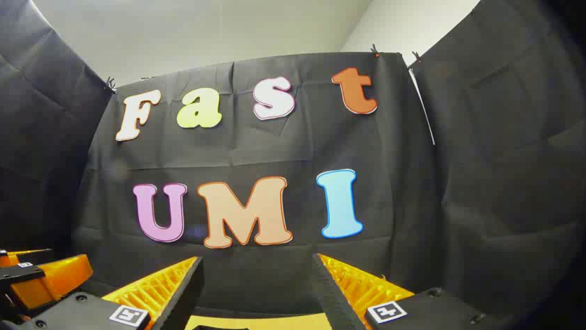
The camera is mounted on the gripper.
The table at pixel <298, 326> sits 63.6 cm from the camera.
Pixel <391, 111> lies at roughly 100.3 cm from the camera.
Measured from the camera, the farther of pixel <157, 181> and pixel <204, 50> is pixel <204, 50>.
Pixel <294, 306> appears at a camera distance of 76.6 cm.
Relative to the camera, pixel <327, 208> sits at a depth of 88.6 cm.
